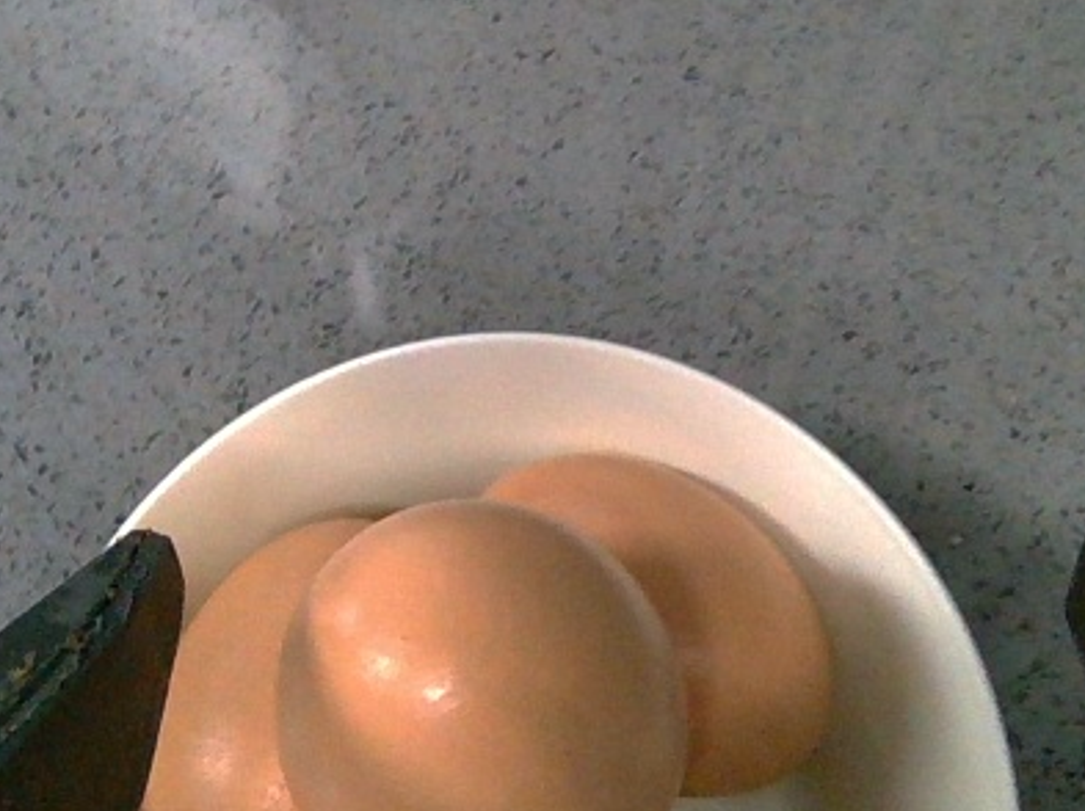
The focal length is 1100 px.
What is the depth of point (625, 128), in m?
0.254
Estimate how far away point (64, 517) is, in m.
0.199
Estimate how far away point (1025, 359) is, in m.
0.216
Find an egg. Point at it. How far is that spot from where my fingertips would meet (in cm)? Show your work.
Where the fingertips would meet: at (599, 564), depth: about 10.0 cm
Egg: at (484, 732), depth: about 9.8 cm
Forward = object depth - fingertip depth = 9.8 - 10.0 = -0.2 cm
Right of the fingertips: about -1.0 cm
Down from the fingertips: about 1.5 cm
Total distance = sqrt(forward^2 + right^2 + down^2) = sqrt((-0.2)^2 + (-1.0)^2 + 1.5^2) = 1.8 cm
